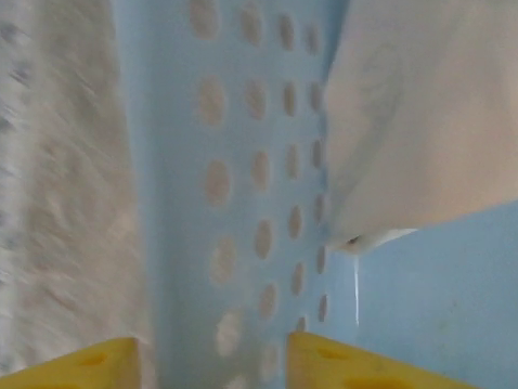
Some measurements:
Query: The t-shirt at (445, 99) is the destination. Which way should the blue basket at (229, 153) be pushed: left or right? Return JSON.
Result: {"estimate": "right"}
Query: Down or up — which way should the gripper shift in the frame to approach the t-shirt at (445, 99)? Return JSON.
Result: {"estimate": "up"}
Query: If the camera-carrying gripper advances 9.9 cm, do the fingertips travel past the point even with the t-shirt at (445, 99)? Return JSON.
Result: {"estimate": true}
